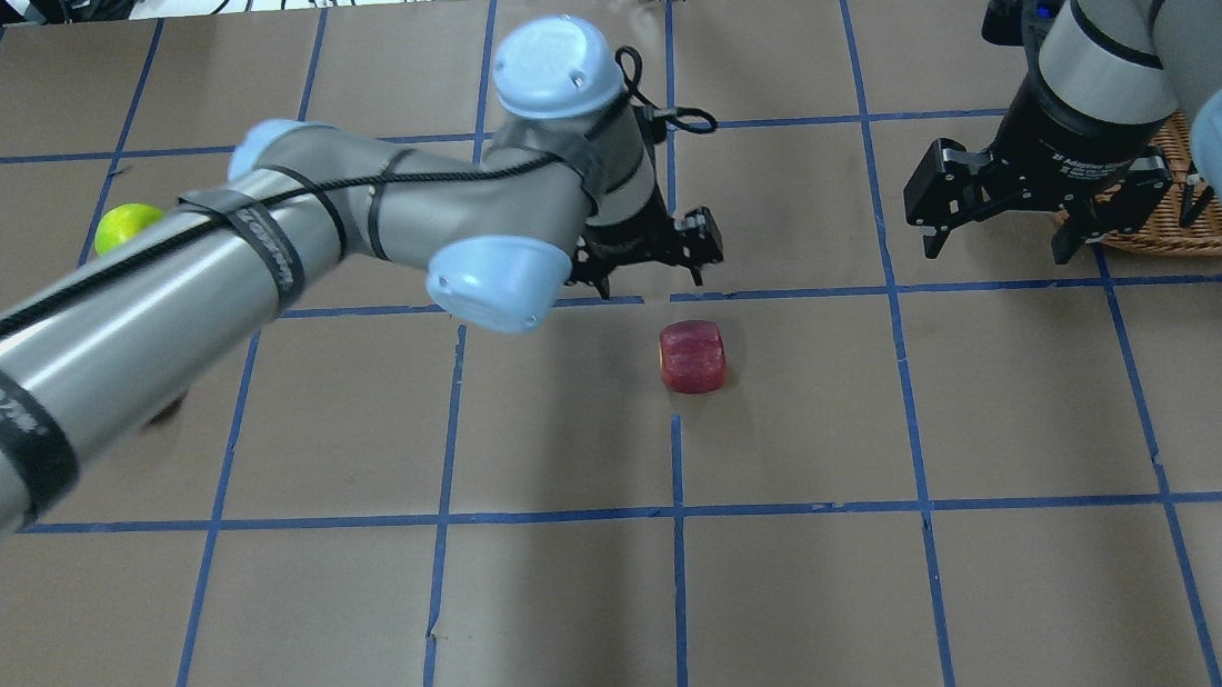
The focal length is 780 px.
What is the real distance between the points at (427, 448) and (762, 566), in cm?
37.0
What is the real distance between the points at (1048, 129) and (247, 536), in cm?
80.8
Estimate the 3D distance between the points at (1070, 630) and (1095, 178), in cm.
49.1
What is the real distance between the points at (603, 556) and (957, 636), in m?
0.34
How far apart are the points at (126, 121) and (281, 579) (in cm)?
67.1
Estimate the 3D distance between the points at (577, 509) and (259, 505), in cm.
33.4
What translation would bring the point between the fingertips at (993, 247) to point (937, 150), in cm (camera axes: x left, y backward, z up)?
7.0, 7.9, 5.4
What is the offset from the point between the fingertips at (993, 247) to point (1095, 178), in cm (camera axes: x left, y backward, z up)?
0.0, 13.1, 2.8
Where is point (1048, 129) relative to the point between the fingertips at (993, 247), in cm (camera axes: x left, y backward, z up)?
3.4, 14.7, 5.1
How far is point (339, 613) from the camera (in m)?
0.77
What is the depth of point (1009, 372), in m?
0.83
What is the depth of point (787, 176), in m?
0.94
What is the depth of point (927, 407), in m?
0.82
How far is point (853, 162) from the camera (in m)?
0.94
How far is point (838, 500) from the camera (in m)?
0.78
